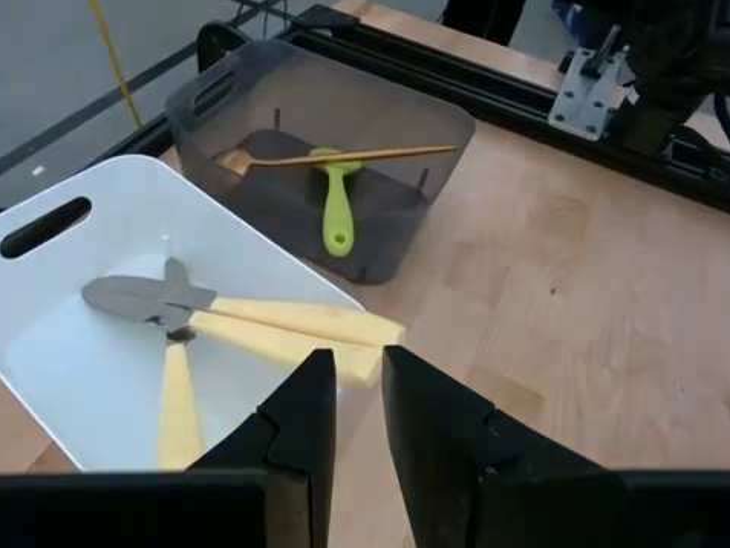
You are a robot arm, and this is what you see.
The green spatula at (337,212) is at a depth of 30.4 centimeters.
